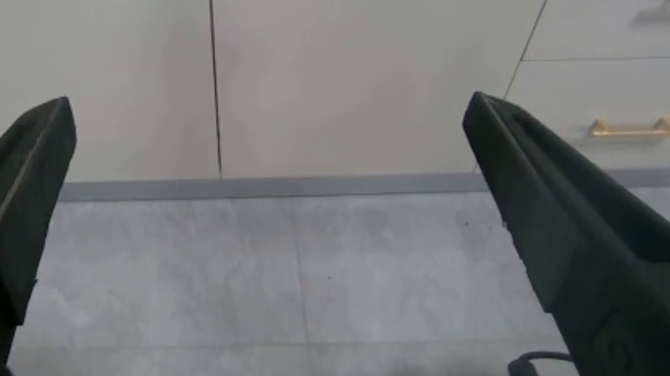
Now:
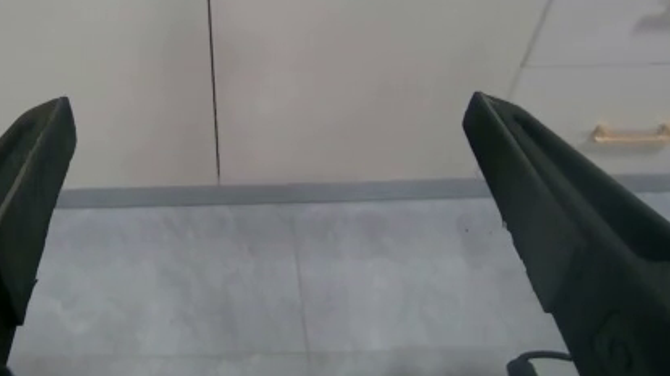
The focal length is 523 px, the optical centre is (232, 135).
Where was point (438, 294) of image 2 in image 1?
[437, 287]
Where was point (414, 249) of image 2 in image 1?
[413, 242]
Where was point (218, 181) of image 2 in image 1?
[220, 175]
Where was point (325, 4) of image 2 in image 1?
out of view
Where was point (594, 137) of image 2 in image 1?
[593, 132]
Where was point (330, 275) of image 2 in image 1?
[330, 268]
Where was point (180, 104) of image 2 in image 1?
[182, 97]
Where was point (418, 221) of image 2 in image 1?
[418, 215]
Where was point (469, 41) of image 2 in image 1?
[467, 35]
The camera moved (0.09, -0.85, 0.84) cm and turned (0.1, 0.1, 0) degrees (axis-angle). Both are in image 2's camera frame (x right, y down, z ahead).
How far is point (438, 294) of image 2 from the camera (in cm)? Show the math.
Same point in image 1: (437, 287)
Lens distortion: small
With the camera's turn undone = (437, 287) rotated by (-0.1, -0.1, 0) degrees = (436, 288)
Shift in y = 288 − 294 = -6 px, too small to triangulate
Estimated depth ≈ 83.8 cm
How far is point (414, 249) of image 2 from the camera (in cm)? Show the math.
Same point in image 1: (413, 242)
Lens distortion: small
With the camera's turn undone = (413, 242) rotated by (-0.1, -0.1, 0) degrees = (412, 243)
Shift in y = 243 − 249 = -6 px, too small to triangulate
Estimated depth ≈ 90.4 cm
